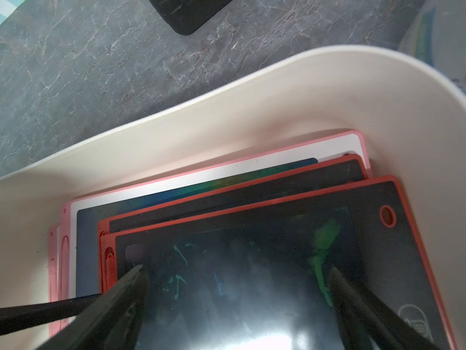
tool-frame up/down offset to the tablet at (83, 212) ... 0.038 meters down.
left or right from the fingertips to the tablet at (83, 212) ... Left.
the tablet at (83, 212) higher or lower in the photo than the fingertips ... Higher.
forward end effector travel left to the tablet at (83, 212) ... 0.099 meters.
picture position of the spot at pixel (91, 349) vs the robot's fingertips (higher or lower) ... Lower.
